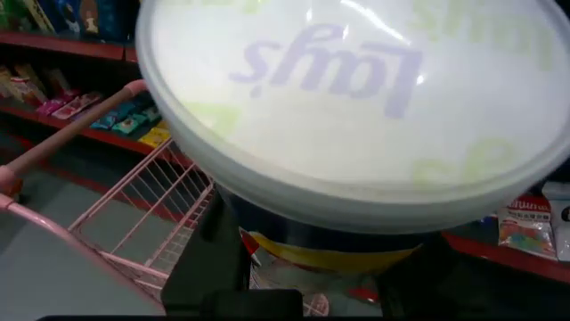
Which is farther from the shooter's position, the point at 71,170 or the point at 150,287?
the point at 71,170

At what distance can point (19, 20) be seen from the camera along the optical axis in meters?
1.062

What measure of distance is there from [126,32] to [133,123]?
42.9 centimetres

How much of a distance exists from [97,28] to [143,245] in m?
0.911

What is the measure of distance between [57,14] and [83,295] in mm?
1109

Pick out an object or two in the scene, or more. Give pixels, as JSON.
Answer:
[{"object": "white lid", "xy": [356, 89]}]

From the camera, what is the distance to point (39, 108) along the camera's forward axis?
4.623 feet

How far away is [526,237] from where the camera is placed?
75.1cm

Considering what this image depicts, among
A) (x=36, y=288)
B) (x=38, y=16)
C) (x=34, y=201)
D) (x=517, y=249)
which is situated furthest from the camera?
(x=34, y=201)

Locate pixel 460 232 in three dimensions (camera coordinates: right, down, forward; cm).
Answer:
(47.2, 17.8, 77.7)

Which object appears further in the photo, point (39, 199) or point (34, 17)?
point (39, 199)

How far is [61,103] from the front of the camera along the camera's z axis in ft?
4.585

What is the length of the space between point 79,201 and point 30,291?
47.4 cm

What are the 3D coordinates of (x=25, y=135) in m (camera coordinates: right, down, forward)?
(-1.690, -0.201, 1.898)

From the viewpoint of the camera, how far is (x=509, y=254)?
752mm

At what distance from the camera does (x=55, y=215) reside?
153.7 centimetres

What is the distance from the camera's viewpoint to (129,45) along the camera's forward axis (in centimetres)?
84.4

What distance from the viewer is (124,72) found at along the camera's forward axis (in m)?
1.317
